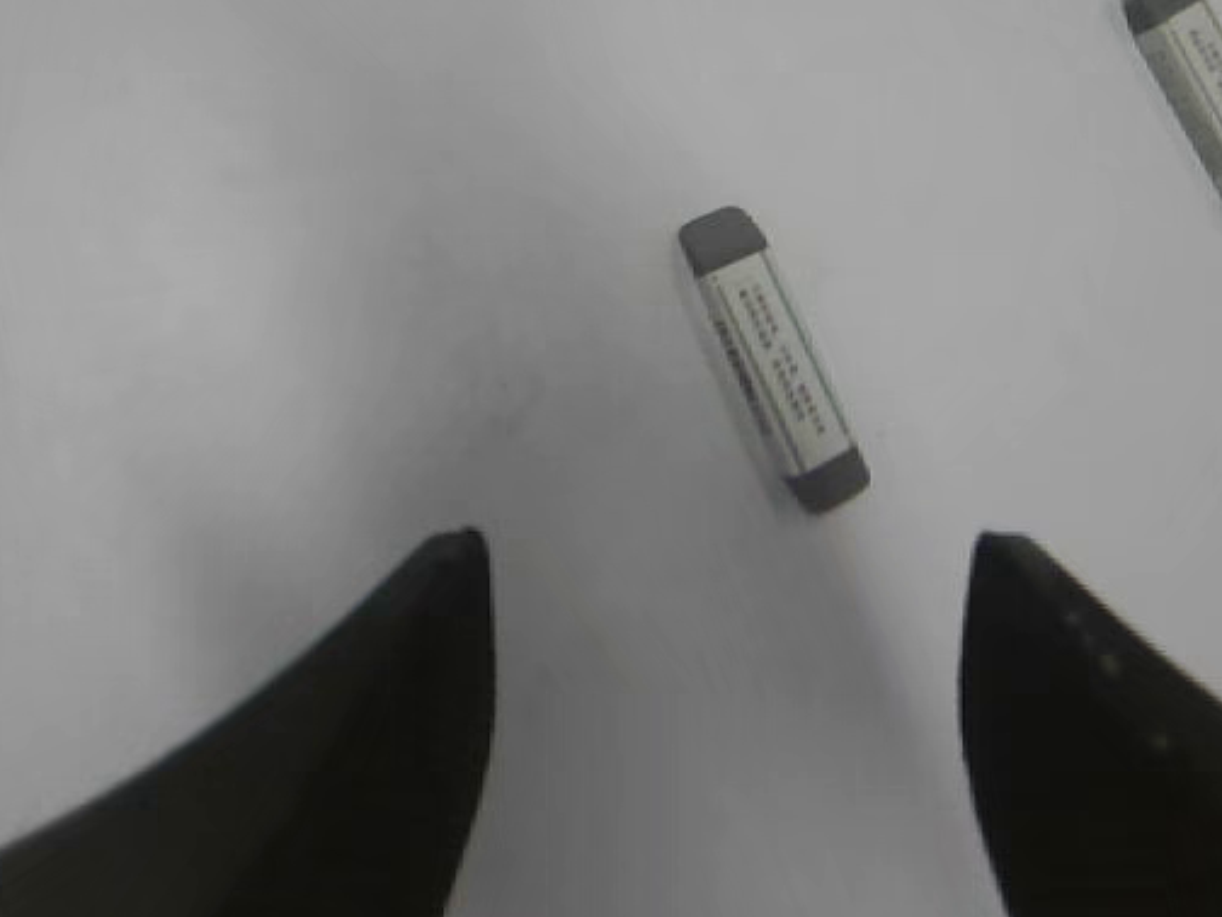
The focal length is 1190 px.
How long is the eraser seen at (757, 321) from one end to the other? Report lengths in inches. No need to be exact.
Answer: Approx. 3 inches
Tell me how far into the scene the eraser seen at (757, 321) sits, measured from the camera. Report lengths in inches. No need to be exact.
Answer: Approx. 10 inches
